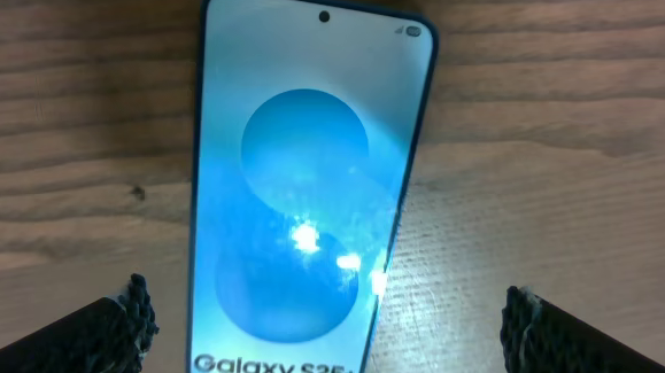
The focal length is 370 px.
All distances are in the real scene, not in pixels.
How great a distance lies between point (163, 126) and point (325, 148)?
0.187 ft

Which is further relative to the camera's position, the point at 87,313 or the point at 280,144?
the point at 280,144

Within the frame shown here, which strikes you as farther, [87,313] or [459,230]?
[459,230]

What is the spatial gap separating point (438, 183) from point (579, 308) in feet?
0.310

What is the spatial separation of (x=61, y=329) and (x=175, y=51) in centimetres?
8.8

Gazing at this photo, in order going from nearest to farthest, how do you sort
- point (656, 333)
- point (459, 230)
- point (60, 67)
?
point (60, 67)
point (459, 230)
point (656, 333)

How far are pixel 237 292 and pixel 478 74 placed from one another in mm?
119

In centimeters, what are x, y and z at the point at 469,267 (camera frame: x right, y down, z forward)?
(5.7, 3.4, 15.7)

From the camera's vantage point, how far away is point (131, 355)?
3.60 inches

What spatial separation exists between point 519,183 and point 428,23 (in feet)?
0.238

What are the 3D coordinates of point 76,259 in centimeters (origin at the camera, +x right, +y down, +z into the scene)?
(-9.9, 2.8, 14.3)

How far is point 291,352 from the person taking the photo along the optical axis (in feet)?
0.504

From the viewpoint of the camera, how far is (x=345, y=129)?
0.409ft

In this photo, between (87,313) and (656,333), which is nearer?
(87,313)

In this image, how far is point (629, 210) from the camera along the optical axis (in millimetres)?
154

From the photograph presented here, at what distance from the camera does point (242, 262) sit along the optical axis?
0.138m

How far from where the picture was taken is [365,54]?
0.117 metres

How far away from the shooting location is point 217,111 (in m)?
0.121

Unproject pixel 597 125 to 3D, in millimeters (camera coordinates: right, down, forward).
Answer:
(101, -23, 141)

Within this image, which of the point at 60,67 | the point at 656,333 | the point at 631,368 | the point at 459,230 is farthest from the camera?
the point at 656,333

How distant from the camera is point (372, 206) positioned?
5.31 inches

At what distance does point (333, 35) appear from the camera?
11.5 centimetres
